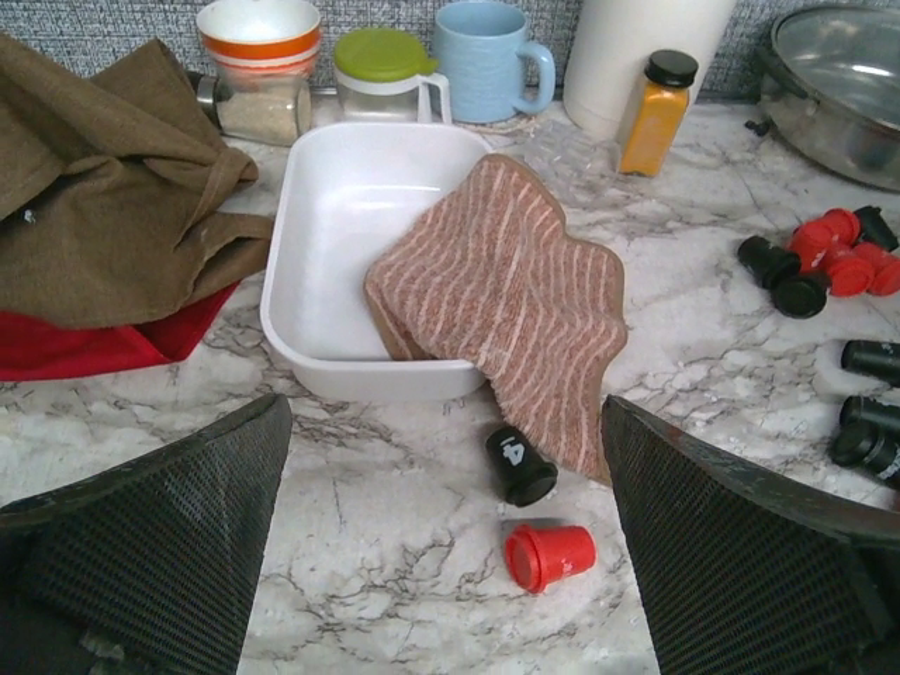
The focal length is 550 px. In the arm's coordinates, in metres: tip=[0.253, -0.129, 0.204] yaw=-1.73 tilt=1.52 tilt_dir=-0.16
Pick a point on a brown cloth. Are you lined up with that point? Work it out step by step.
Brown cloth: pixel (117, 172)
Spot straight below the gripper: (412, 581)
Error right in the picture: about -0.226 m
Error up in the picture: about 0.257 m
Picture right, in the arm's axes = (cos(yaw), sin(yaw)) = (cos(-1.73), sin(-1.73)) = (-0.159, -0.987)
Picture up, in the arm's axes = (-sin(yaw), cos(yaw)) = (0.987, -0.159)
Move = error right * picture right + error up * picture up = -0.226 * (-0.159, -0.987) + 0.257 * (0.987, -0.159) = (0.290, 0.182) m
Goal = tip + move = (0.253, -0.129) + (0.290, 0.182) = (0.543, 0.053) m
Length of the move = sqrt(0.290^2 + 0.182^2) = 0.342 m
Lined up (within 0.02 m)? 0.342 >= 0.02, so no
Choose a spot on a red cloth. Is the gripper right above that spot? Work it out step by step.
Red cloth: pixel (38, 350)
Spot straight below the gripper: (412, 581)
Error right in the picture: about -0.251 m
Error up in the picture: about 0.132 m
Picture right, in the arm's axes = (cos(yaw), sin(yaw)) = (cos(-1.73), sin(-1.73)) = (-0.159, -0.987)
Picture up, in the arm's axes = (-sin(yaw), cos(yaw)) = (0.987, -0.159)
Move = error right * picture right + error up * picture up = -0.251 * (-0.159, -0.987) + 0.132 * (0.987, -0.159) = (0.170, 0.227) m
Goal = tip + move = (0.253, -0.129) + (0.170, 0.227) = (0.423, 0.098) m
Length of the move = sqrt(0.170^2 + 0.227^2) = 0.284 m
Lined up (within 0.02 m)? 0.284 >= 0.02, so no
